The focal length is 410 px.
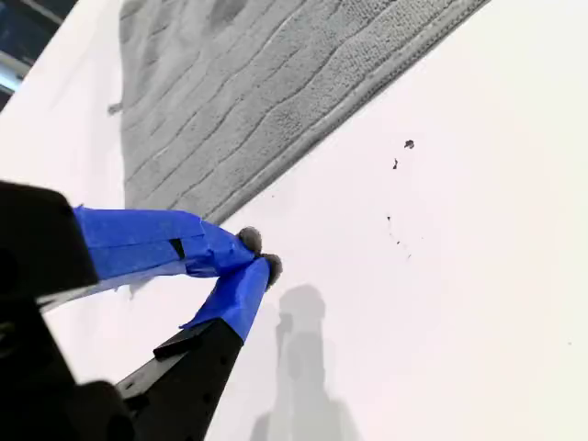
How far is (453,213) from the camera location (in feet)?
0.419

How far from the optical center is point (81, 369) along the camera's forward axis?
24.7 cm

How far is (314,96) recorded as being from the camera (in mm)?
188

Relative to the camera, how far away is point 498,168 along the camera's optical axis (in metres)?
0.123

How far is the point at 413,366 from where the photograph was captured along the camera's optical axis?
121 millimetres

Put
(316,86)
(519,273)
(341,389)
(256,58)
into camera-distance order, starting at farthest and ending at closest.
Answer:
(256,58) > (316,86) > (341,389) > (519,273)

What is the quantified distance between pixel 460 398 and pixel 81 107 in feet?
1.527

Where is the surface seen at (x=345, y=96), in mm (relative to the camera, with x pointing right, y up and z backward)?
(20, 52, -175)

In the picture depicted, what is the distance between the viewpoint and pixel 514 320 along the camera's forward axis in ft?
0.354

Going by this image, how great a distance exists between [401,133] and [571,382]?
9.2 cm

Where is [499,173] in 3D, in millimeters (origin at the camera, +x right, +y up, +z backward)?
(59, 14, -122)

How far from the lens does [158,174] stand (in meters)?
0.264

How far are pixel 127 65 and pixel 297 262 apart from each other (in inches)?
12.29

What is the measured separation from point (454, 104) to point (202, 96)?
167 millimetres

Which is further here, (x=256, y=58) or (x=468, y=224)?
(x=256, y=58)

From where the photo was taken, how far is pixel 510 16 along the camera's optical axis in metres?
0.136

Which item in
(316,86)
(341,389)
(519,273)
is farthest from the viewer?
(316,86)

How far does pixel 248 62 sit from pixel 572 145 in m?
0.176

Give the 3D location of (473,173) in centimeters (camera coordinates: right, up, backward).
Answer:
(5.4, 1.4, -12.8)

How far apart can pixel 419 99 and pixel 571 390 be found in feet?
0.331

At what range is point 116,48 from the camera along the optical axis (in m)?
0.430

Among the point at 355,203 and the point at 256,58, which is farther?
the point at 256,58

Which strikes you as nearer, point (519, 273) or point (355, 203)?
point (519, 273)
